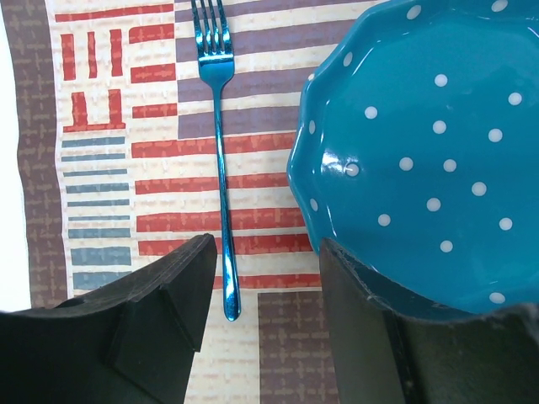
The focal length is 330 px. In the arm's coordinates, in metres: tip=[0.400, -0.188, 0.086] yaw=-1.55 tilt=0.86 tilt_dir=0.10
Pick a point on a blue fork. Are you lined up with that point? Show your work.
Blue fork: at (214, 42)
Going straight down, the gripper lands at: (277, 226)
Gap right in the image ≈ -0.040 m
Gap up in the image ≈ 0.119 m
Image right, in the arm's axes = (cos(yaw), sin(yaw)) = (cos(-1.55), sin(-1.55)) = (0.021, -1.000)
Image up, in the arm's axes = (-sin(yaw), cos(yaw)) = (1.000, 0.021)
Move = gap right · image right + gap up · image up = -0.040 · (0.021, -1.000) + 0.119 · (1.000, 0.021) = (0.118, 0.042) m
Goal = tip + move = (0.400, -0.188) + (0.118, 0.042) = (0.518, -0.146) m
Length of the move = √(0.118² + 0.042²) = 0.125 m
Lined up (within 0.02 m)? 0.125 ≥ 0.02, so no
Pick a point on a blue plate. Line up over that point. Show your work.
Blue plate: at (414, 162)
Going straight down, the gripper lands at: (277, 226)
Gap right in the image ≈ 0.085 m
Gap up in the image ≈ 0.041 m
Image right, in the arm's axes = (cos(yaw), sin(yaw)) = (cos(-1.55), sin(-1.55)) = (0.021, -1.000)
Image up, in the arm's axes = (-sin(yaw), cos(yaw)) = (1.000, 0.021)
Move = gap right · image right + gap up · image up = 0.085 · (0.021, -1.000) + 0.041 · (1.000, 0.021) = (0.043, -0.084) m
Goal = tip + move = (0.400, -0.188) + (0.043, -0.084) = (0.443, -0.272) m
Length of the move = √(0.043² + (-0.084)²) = 0.094 m
Lined up to begin with (within 0.02 m)? 0.094 ≥ 0.02, so no
